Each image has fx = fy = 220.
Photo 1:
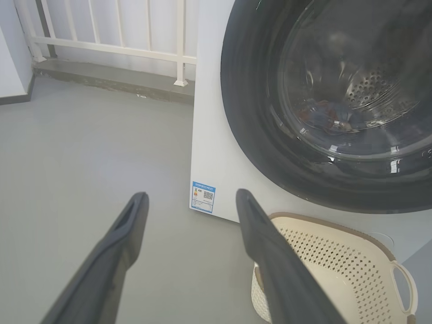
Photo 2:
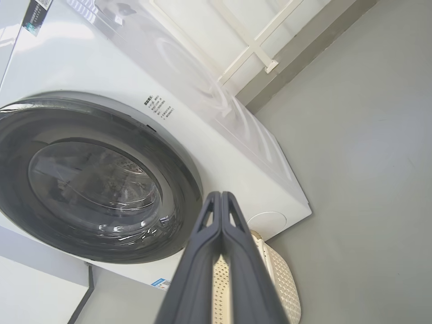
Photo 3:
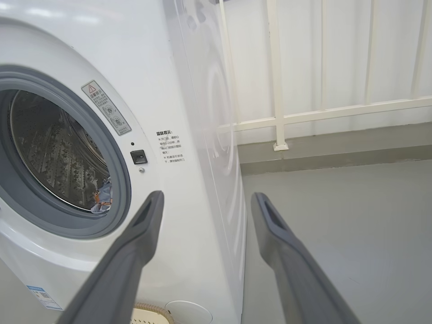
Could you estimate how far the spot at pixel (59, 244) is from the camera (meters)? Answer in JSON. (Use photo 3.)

{"value_m": 0.448}

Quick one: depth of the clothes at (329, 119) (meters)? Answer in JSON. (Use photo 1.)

{"value_m": 0.417}

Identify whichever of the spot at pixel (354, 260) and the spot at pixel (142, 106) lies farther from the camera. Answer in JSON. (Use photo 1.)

{"value": "spot at pixel (142, 106)"}

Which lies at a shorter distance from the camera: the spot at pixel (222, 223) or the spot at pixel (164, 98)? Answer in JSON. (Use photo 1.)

{"value": "spot at pixel (222, 223)"}

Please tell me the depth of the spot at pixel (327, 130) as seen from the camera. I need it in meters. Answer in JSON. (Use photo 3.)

{"value_m": 1.147}

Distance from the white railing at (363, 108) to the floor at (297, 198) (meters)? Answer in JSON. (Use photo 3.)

{"value_m": 0.505}

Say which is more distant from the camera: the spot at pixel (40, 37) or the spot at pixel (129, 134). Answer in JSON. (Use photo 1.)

{"value": "spot at pixel (40, 37)"}

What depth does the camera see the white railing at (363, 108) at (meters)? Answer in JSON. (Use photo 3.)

{"value_m": 0.981}

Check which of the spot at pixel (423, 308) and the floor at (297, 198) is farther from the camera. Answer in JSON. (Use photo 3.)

{"value": "floor at (297, 198)"}

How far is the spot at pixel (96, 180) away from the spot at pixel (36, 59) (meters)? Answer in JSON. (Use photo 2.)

{"value_m": 0.254}

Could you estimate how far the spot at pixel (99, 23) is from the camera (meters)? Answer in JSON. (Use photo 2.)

{"value_m": 0.321}

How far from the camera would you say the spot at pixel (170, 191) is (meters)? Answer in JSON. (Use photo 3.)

{"value_m": 0.316}

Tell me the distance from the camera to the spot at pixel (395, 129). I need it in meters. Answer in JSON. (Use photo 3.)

{"value_m": 1.086}

